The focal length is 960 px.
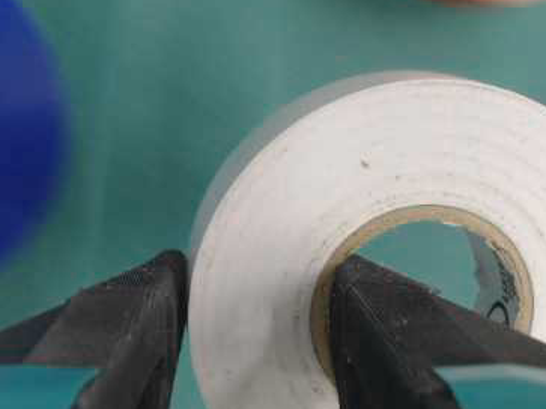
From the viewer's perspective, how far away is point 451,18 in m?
0.239

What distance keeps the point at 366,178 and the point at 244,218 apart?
0.018 metres

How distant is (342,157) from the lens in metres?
0.136

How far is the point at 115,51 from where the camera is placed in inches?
8.55

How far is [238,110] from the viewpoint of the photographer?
0.227 m

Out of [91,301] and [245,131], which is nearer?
[91,301]

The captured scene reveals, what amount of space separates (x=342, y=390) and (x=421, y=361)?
0.047 meters

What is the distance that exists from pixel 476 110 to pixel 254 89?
98 millimetres

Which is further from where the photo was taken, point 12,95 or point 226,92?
point 226,92

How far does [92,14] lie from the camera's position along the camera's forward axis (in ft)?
0.706

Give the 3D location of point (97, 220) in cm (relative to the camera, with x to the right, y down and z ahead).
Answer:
(-4.1, 0.4, 21.9)

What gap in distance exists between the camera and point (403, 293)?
118mm

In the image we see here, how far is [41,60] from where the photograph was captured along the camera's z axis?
19.5cm

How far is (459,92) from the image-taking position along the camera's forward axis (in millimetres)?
136

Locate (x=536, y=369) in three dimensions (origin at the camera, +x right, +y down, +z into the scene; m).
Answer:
(0.024, 0.015, 0.089)

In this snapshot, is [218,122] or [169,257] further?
[218,122]

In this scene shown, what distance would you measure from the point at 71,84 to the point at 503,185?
0.366 feet
